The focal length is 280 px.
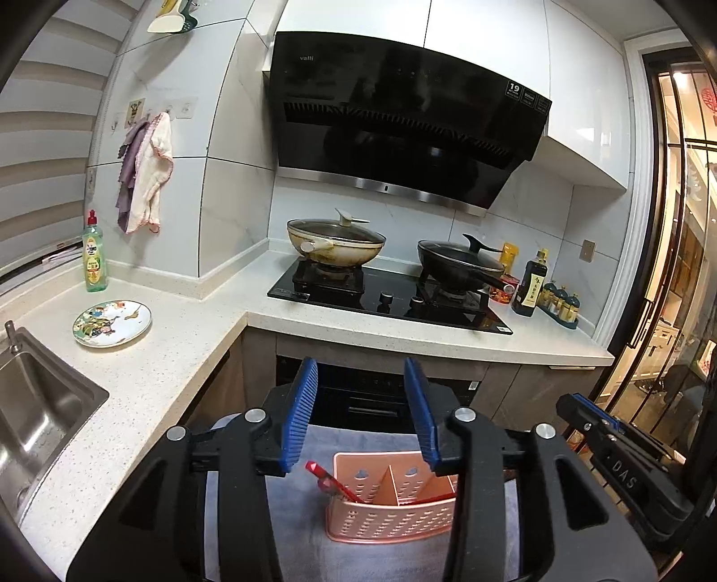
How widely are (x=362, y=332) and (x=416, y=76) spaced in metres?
0.740

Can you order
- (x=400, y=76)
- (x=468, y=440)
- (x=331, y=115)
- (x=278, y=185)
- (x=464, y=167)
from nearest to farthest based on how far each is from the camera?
(x=468, y=440)
(x=400, y=76)
(x=331, y=115)
(x=464, y=167)
(x=278, y=185)

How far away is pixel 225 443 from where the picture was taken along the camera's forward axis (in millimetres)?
63

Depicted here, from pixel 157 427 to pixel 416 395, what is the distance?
14.86 inches

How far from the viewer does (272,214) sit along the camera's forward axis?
1.129 metres

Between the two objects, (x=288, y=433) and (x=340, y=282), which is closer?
(x=288, y=433)

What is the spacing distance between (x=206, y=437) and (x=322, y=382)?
2.251ft

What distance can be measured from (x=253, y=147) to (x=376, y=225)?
1.958 feet

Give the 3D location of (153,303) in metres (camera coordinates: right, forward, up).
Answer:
(-0.513, 0.547, -0.032)

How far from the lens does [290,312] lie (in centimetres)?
67.5

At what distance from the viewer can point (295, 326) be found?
2.113 ft

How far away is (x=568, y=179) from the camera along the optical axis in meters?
1.010

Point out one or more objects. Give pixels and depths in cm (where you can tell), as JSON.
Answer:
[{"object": "red chopstick", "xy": [334, 481]}, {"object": "green soap bottle", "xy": [95, 255]}, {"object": "patterned plate", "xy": [112, 323]}, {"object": "sink", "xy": [32, 412]}, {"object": "pink perforated utensil basket", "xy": [395, 515], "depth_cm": 19.9}]

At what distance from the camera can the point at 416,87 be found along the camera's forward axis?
0.636 m

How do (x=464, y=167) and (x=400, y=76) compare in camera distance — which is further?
(x=464, y=167)

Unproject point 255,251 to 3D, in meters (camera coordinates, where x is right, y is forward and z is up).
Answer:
(-0.399, 0.996, 0.150)

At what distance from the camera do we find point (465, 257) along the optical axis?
2.678ft

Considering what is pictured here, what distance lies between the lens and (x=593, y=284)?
35.61 inches
